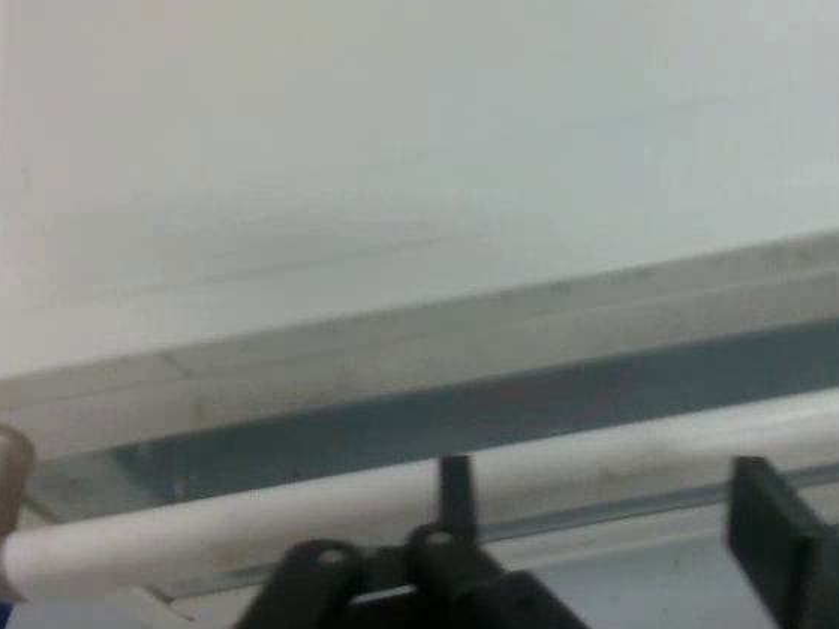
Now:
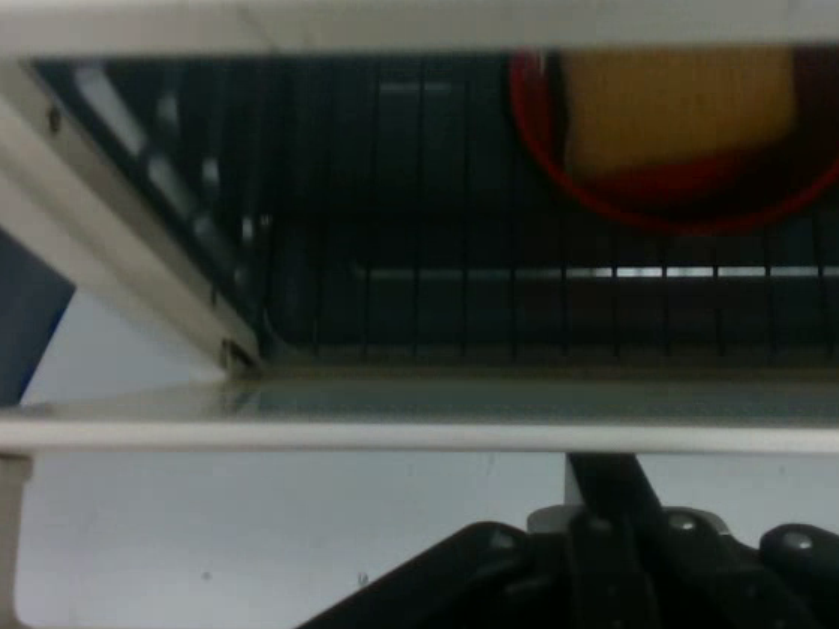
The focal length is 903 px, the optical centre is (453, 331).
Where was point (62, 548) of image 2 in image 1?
out of view
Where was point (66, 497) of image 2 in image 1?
out of view
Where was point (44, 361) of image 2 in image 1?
out of view
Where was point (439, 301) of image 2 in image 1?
hidden
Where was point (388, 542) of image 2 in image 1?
out of view
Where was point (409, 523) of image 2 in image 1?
out of view
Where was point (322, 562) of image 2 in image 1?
out of view
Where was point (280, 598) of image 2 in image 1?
out of view
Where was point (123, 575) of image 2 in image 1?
out of view
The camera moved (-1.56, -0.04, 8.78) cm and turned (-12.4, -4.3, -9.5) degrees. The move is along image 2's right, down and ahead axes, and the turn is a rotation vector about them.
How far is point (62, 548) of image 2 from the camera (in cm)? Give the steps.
In image 1: out of view, so can't triangulate
Depth by eye ≈ 44.5 cm
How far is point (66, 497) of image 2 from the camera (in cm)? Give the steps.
In image 1: out of view, so can't triangulate
Depth by eye ≈ 45.3 cm
